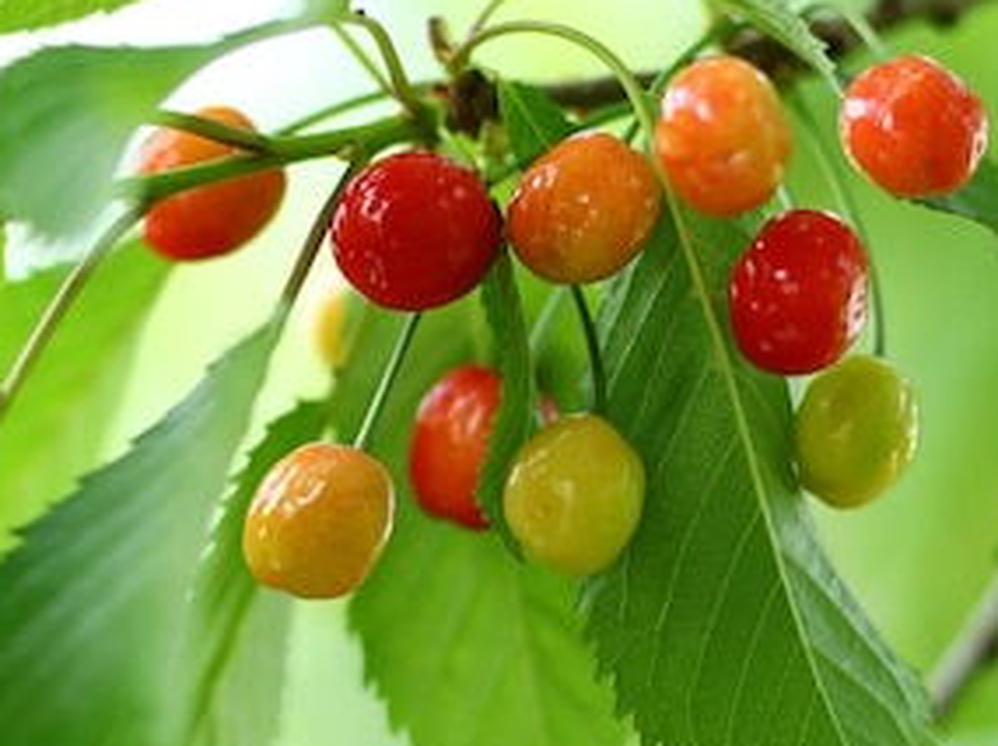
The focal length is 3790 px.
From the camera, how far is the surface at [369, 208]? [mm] 438mm
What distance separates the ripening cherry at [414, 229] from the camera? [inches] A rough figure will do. 17in
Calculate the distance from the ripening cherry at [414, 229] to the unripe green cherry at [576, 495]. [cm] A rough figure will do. 4cm
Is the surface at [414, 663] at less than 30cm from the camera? no
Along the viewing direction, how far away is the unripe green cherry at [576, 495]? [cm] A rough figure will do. 44cm
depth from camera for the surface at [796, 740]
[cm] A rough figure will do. 45cm
